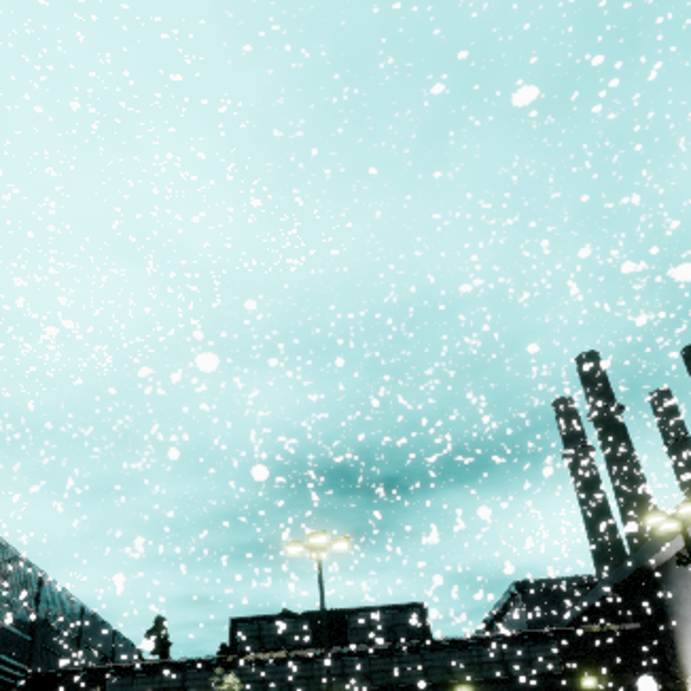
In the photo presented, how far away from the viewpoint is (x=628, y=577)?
112 feet

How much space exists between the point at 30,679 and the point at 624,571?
3017 centimetres

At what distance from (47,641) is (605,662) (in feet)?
107

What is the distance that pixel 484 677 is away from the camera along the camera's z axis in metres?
31.4

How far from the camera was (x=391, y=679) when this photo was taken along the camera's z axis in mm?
31276

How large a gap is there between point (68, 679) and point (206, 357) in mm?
34924

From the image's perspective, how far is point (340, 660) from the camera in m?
31.7

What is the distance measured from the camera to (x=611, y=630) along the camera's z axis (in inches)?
1288

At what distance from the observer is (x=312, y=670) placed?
31423mm

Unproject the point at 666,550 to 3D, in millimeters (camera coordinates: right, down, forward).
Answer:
(14466, 9559, 30822)

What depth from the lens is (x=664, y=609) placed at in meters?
32.5

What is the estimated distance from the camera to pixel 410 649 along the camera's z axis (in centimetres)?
3197

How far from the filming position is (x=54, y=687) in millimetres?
30553

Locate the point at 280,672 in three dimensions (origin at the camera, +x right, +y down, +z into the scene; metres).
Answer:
(-3.21, 16.16, 31.32)

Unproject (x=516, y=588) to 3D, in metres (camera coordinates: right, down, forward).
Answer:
(13.48, 19.83, 53.24)
